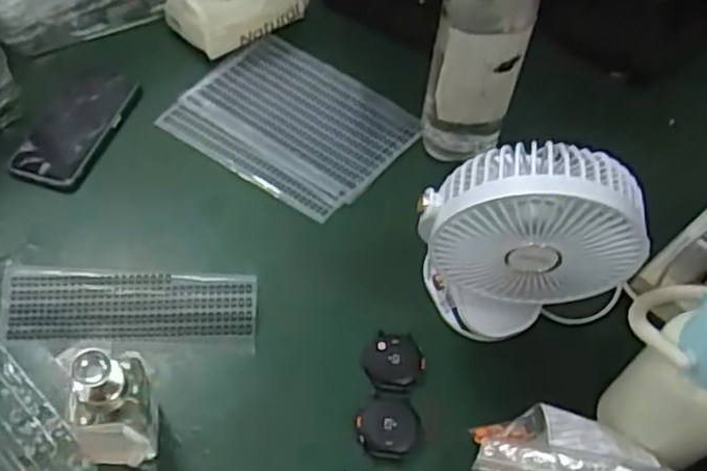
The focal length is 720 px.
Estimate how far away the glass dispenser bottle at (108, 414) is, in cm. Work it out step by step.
Endpoints: (100, 348), (100, 464)
Real span: about 8.6 cm
Span in the image = 464 - 348 = 116 px
Distance = focal length * real span / span in the image = 720 * 8.6 / 116 = 53.4 cm
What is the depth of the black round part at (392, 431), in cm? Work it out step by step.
Endpoints: (355, 428), (421, 429)
Real span: about 5.3 cm
Span in the image = sqrt((421 - 355)^2 + (429 - 428)^2) = 66 px
Distance = focal length * real span / span in the image = 720 * 5.3 / 66 = 57.8 cm
